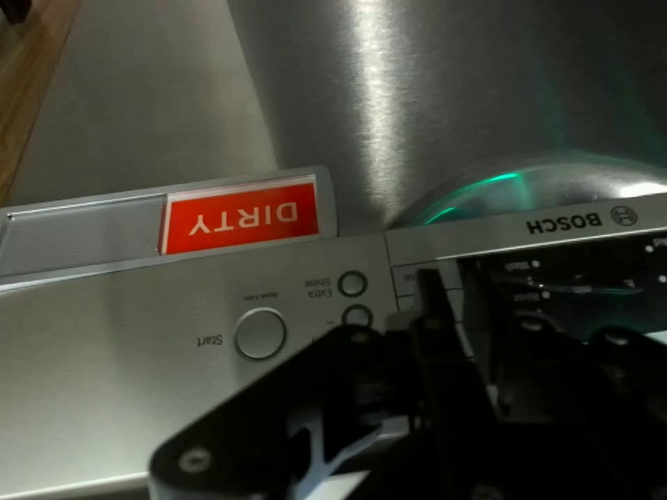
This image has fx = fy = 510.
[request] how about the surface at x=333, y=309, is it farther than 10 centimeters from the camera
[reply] Yes
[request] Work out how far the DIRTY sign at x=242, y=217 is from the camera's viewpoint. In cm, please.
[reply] 26.1 centimeters
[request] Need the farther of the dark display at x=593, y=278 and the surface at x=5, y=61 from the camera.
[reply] The surface at x=5, y=61
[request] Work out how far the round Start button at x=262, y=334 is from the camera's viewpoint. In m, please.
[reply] 0.216 meters
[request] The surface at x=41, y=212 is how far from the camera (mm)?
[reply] 272 millimeters
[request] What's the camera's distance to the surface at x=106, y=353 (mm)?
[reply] 221 millimeters
